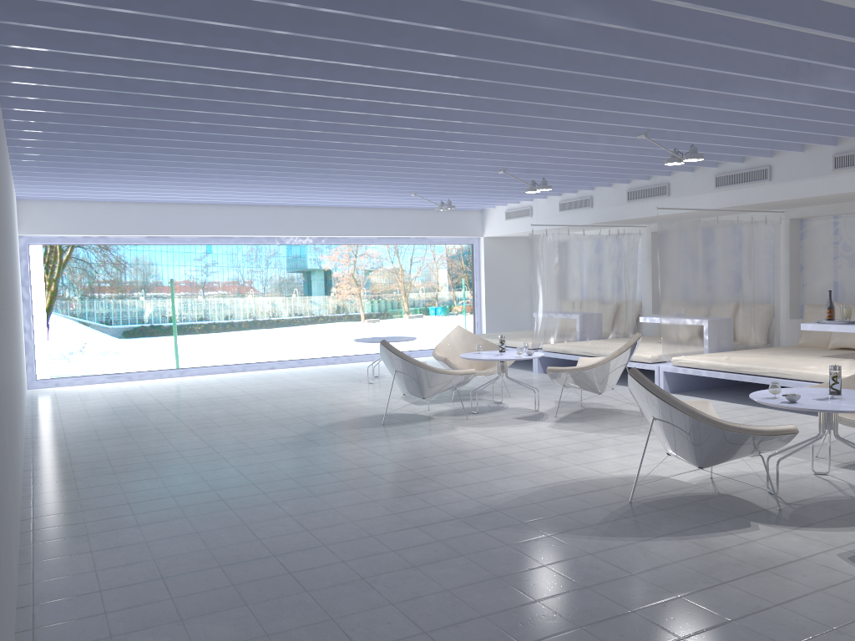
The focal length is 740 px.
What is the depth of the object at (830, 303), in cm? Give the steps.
Opposite edges: (830, 290), (829, 320)
Real size: about 30.1 cm
Size in the image = sqrt((830 - 829)^2 + (320 - 290)^2) = 30 px
Depth = focal length * real size / size in the image = 740 * 30.1 / 30 = 742.5 cm
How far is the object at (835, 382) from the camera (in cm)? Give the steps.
Opposite edges: (835, 364), (835, 395)
Real size: about 17.8 cm
Size in the image = 395 - 364 = 31 px
Depth = focal length * real size / size in the image = 740 * 17.8 / 31 = 424.9 cm
